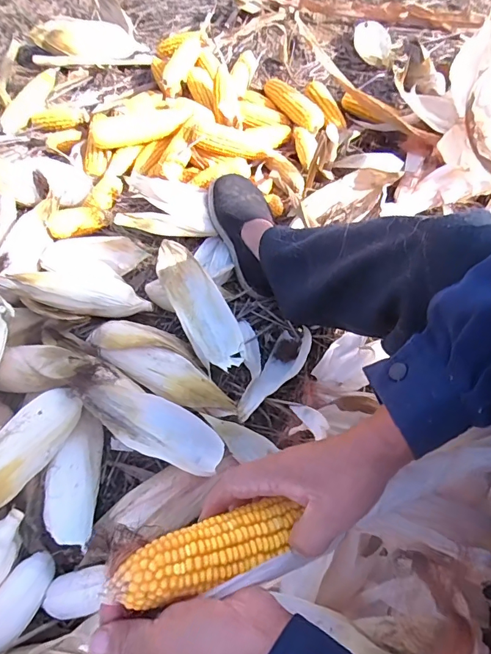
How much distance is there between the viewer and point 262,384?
1.974ft

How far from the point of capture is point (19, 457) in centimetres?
49.1

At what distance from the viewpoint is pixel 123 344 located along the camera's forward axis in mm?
591

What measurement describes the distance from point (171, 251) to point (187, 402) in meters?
0.227

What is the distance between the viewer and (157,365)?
577 millimetres

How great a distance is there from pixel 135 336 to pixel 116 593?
1.192ft

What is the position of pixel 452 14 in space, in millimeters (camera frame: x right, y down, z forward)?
(540, -815, 1111)

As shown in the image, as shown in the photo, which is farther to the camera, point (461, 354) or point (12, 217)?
point (12, 217)

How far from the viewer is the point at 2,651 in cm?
43.8

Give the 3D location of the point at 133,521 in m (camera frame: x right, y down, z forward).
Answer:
(-0.122, 0.212, 0.479)

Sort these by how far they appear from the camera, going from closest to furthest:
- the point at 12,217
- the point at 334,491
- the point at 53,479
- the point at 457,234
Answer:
the point at 334,491
the point at 457,234
the point at 53,479
the point at 12,217

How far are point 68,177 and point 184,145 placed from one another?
0.232 metres

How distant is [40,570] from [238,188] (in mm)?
598

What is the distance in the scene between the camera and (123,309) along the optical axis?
0.645 metres

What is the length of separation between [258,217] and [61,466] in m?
0.453

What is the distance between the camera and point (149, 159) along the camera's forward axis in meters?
0.842

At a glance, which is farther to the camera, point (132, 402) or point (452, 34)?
point (452, 34)

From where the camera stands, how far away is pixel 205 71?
989 mm

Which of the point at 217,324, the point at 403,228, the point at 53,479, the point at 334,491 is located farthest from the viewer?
the point at 217,324

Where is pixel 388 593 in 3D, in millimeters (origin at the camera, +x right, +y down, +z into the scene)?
(153, 286, 468)

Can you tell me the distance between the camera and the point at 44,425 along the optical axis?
1.663 feet

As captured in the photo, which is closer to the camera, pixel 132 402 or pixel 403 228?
pixel 403 228

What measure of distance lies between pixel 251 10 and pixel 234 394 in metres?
1.051
